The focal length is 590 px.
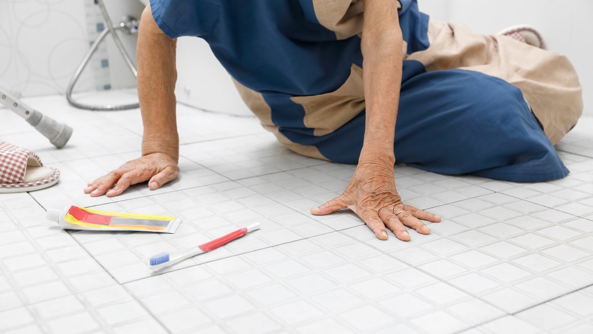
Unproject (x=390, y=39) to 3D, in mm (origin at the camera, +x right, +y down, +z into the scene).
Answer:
(185, -253, 1166)

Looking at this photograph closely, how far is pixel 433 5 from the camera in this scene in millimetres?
2293

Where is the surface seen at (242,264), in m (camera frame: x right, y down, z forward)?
(-0.08, 0.15, 0.92)

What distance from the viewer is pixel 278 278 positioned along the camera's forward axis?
2.89 feet

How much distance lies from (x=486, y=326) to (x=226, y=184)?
74 cm

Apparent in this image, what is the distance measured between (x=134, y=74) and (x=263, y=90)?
1.12 m

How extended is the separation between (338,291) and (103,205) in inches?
23.2

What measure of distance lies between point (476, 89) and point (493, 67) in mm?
176

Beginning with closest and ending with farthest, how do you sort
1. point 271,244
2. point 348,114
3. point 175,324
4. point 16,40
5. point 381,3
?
point 175,324
point 271,244
point 381,3
point 348,114
point 16,40

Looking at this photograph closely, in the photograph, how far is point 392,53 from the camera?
1.16 m

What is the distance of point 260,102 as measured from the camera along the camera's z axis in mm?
1562

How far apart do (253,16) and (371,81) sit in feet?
0.95

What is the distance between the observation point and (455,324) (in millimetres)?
750

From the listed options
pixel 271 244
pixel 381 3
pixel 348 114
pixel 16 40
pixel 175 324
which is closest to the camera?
pixel 175 324

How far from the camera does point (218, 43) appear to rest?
125 centimetres

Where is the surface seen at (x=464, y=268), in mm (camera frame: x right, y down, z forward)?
(258, 156, 906)

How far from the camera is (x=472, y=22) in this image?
7.29ft

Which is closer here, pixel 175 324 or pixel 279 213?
pixel 175 324

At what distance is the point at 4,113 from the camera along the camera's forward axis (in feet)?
6.97

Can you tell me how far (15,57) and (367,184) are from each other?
196 centimetres

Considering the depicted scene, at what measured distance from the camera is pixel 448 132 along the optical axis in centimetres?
140

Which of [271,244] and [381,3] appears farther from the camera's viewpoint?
[381,3]

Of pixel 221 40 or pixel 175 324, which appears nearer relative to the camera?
pixel 175 324
